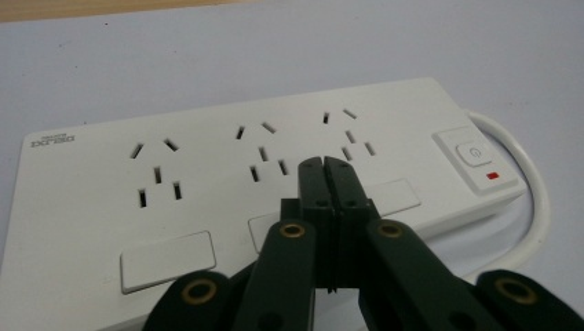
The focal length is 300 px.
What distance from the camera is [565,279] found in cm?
14.4

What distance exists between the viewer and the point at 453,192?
135 millimetres

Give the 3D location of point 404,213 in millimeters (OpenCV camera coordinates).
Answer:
(48, 20, 125)

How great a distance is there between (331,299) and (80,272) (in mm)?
89

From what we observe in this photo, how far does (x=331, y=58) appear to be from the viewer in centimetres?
22.4

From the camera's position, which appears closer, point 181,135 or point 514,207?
point 181,135

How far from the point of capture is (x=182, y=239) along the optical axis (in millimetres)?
105

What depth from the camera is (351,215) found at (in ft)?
0.258

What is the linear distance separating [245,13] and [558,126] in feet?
0.828

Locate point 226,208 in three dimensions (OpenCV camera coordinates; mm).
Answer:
(-25, 17, 115)

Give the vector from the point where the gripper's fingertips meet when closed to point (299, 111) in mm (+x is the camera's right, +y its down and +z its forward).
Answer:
(-6, -34, 39)

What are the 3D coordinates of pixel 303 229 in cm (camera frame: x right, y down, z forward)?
(0.3, 1.6, 7.4)

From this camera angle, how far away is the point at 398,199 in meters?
0.128

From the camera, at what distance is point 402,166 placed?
140mm

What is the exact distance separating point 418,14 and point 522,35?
109 mm

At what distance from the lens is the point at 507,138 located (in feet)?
0.619

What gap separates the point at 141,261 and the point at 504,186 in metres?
0.159

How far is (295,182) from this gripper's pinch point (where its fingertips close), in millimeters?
14

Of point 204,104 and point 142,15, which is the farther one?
point 142,15

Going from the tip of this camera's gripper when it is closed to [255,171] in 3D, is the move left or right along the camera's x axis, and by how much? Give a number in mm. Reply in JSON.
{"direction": "left", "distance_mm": 26}

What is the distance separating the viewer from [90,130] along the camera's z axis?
0.127m

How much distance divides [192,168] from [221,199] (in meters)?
0.019

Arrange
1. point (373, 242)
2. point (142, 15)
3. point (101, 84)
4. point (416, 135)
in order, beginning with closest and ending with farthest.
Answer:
1. point (373, 242)
2. point (416, 135)
3. point (101, 84)
4. point (142, 15)

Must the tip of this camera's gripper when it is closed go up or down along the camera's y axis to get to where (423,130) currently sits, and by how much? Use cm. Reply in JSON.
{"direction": "up", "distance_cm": 2.5}

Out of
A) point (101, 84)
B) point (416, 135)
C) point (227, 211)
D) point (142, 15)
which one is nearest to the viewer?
point (227, 211)

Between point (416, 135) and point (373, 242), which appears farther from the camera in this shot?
point (416, 135)

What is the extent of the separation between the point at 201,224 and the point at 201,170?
0.024 m
